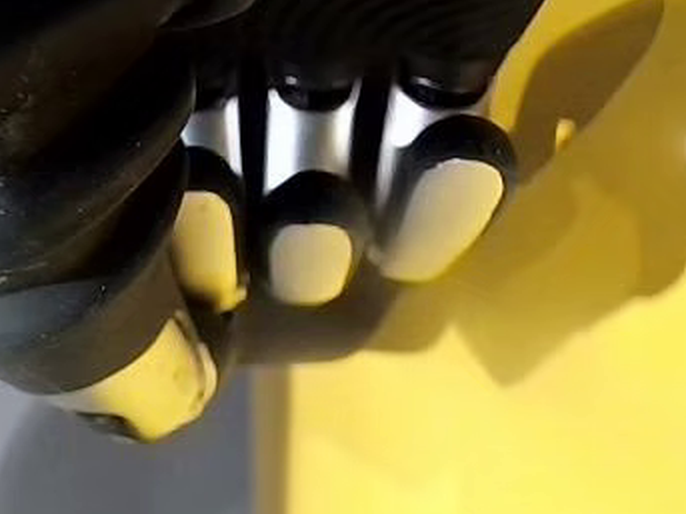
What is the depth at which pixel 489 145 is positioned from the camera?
0.344ft

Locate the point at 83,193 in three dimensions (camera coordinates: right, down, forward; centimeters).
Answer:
(-2.3, -0.6, 5.2)

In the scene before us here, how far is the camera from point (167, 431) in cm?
9.3

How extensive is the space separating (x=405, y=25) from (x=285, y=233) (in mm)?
35

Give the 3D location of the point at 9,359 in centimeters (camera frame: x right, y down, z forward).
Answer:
(-3.6, 1.1, 6.0)

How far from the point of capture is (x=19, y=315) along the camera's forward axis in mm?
57

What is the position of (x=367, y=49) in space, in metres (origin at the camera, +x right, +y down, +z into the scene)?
(0.003, -0.030, 0.093)

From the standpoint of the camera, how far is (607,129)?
12.8 cm

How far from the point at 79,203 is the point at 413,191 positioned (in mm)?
65

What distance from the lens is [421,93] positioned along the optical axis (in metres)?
0.101

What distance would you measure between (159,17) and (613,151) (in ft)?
0.319

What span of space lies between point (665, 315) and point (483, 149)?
1.72 inches

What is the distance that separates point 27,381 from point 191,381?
2.8 cm

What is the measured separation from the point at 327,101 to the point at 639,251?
2.49 inches

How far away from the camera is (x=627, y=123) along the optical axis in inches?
4.89

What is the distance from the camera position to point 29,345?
58 millimetres

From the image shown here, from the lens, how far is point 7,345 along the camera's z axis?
0.058 m

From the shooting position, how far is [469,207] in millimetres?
111
